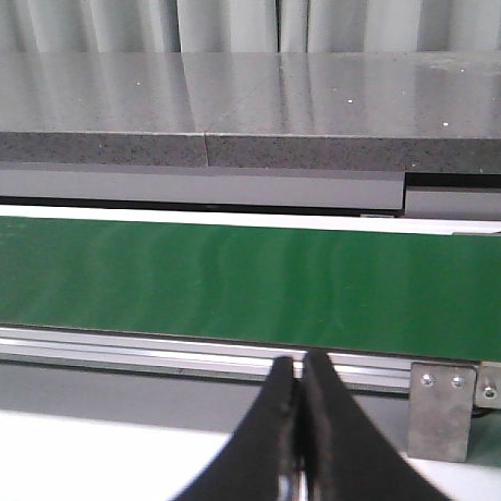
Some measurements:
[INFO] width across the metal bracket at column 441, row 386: 3cm
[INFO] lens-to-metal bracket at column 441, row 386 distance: 29cm
